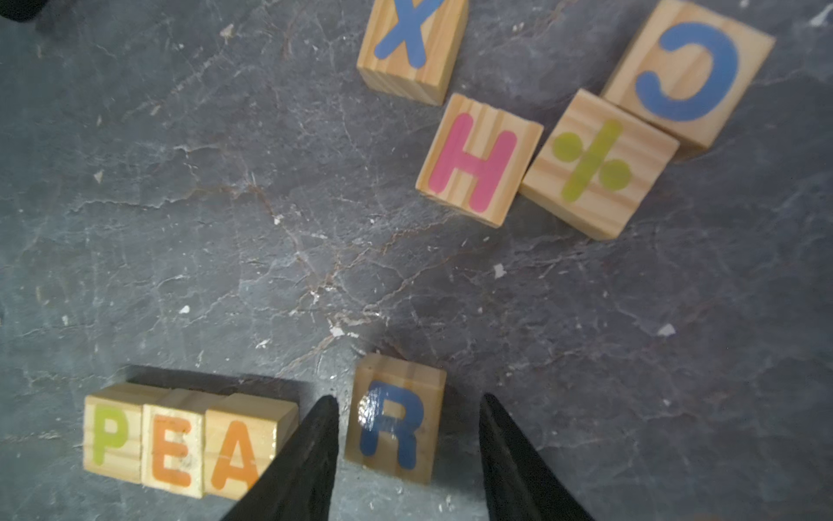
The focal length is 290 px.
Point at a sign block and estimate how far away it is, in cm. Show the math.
Position in the image: (603, 158)
Opposite edges: (549, 136), (644, 195)
Span in the image = √((644 - 549)² + (195 - 136)²) = 112 px
Actual span ≈ 3.0 cm
Depth = focal length × actual span / span in the image = 290 × 3.0 / 112 = 7.8 cm
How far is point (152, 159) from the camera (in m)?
0.133
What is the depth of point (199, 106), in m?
0.128
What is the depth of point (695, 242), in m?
0.091
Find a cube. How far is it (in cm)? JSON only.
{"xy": [692, 60], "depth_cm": 8.0}
